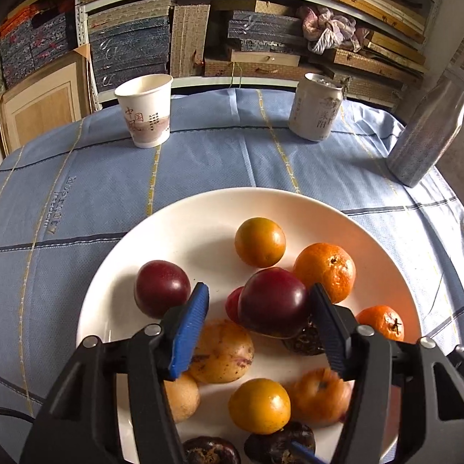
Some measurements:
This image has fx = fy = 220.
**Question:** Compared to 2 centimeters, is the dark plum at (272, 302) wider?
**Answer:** Yep

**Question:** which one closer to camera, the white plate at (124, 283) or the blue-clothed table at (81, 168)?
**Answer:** white plate

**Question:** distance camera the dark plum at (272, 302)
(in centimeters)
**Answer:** 10.1

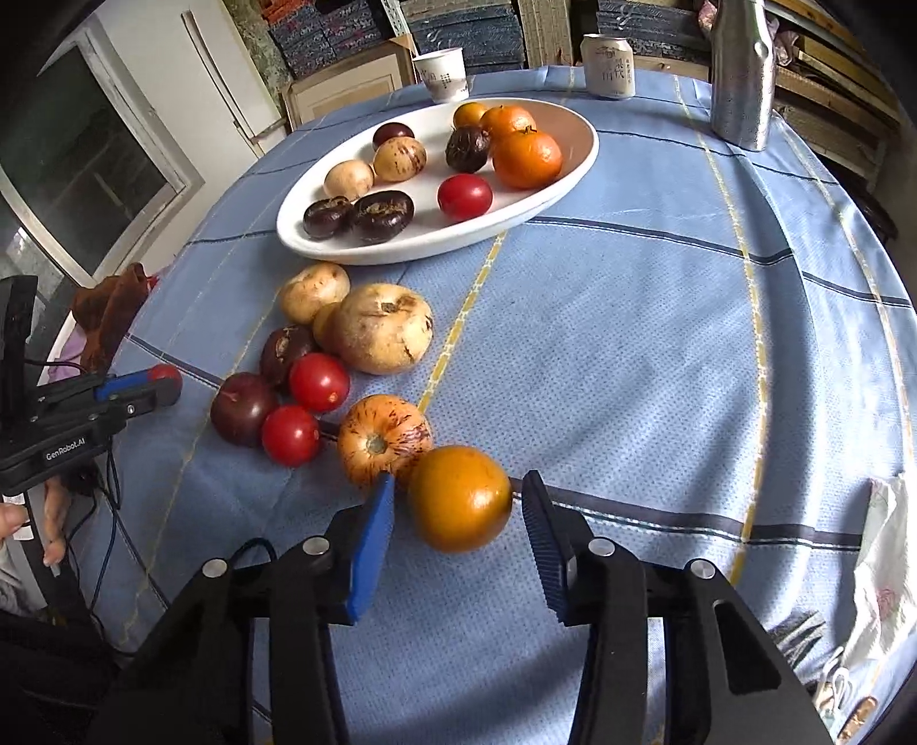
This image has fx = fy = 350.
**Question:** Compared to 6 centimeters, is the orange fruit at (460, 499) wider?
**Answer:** Nope

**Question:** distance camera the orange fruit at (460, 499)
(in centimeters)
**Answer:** 10.6

